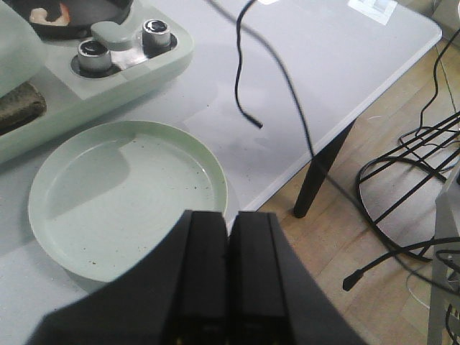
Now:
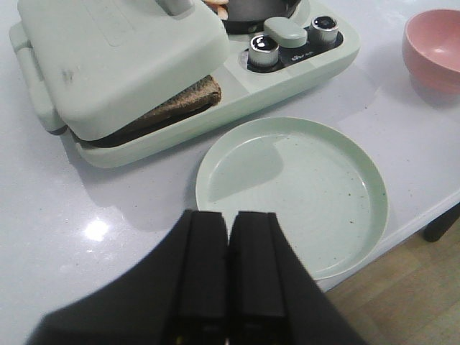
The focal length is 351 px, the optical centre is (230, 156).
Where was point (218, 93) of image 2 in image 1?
[41, 102]
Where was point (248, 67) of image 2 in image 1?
[80, 73]
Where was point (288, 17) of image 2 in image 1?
[121, 21]
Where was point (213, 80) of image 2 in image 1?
[33, 89]
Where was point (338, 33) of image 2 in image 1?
[171, 36]
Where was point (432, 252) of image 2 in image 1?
[302, 226]
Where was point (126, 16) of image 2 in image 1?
out of view
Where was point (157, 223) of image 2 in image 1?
out of view
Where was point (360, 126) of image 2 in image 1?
[203, 122]
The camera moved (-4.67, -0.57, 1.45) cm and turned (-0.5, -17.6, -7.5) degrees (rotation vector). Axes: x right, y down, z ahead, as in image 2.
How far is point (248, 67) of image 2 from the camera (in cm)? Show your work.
Same point in image 1: (80, 73)
Lens distortion: small
Without the rotation = (80, 73) rotated by (0.5, 17.6, 7.5) degrees = (207, 65)
Disparity in x = 207 - 248 = -41 px
Pixels from centre = 207 - 230 = -23 px
Depth = (focal length × move right - pixels from centre × move ahead) / disparity = (351 × (-4.67) - (-23) × 1.45) / (-41) = (-1639.17 - (-33.35)) / (-41) = -1605.82 / (-41) = 39.2 cm
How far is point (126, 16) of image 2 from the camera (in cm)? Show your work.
Same point in image 1: out of view, so can't triangulate
Depth by eye ≈ 33.8 cm
